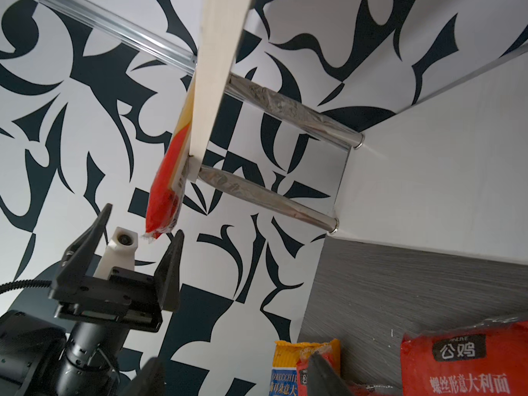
end-effector offset to the red bag at pixel (508,382): Right by 22.1 centimeters, down by 11.6 centimeters and forward by 6.7 centimeters.
